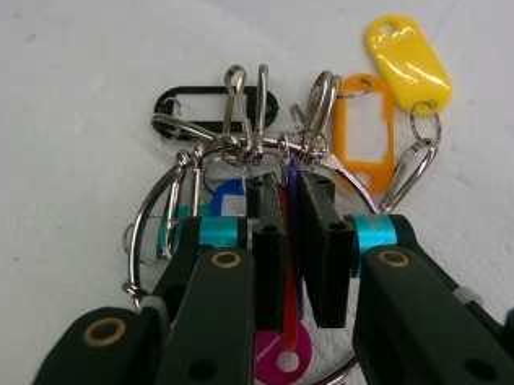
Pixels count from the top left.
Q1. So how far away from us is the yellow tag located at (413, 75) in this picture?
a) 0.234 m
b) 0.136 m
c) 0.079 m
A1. b) 0.136 m

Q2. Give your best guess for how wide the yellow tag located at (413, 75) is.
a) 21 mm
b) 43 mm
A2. a) 21 mm

